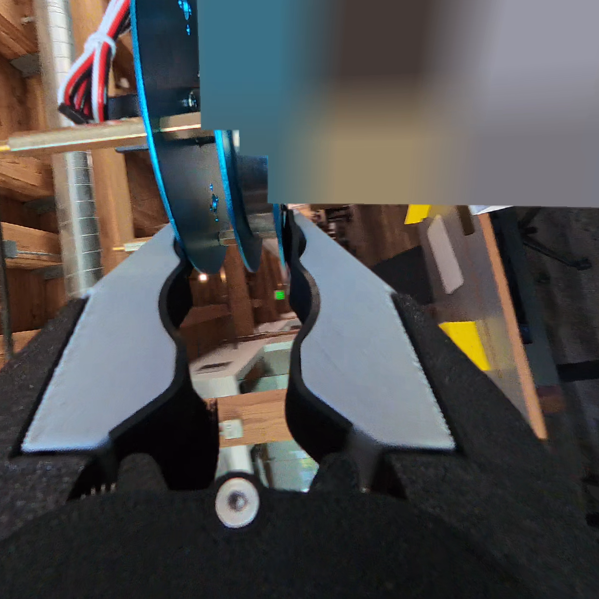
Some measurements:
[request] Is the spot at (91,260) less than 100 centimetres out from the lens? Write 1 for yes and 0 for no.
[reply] 0
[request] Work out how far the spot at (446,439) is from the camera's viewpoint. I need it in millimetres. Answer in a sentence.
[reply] Relative to the camera, the spot at (446,439) sits at a depth of 71 millimetres.
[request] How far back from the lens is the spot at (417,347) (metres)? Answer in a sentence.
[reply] The spot at (417,347) lies at roughly 0.086 metres from the camera.
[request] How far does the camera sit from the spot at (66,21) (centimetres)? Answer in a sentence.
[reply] Looking through the camera, the spot at (66,21) is about 241.4 centimetres away.
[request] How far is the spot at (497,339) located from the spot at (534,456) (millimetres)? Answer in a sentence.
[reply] distance from the spot at (497,339) to the spot at (534,456) is roughly 1595 millimetres
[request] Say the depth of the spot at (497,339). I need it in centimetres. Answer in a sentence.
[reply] From the lens, the spot at (497,339) is about 152.9 centimetres away.
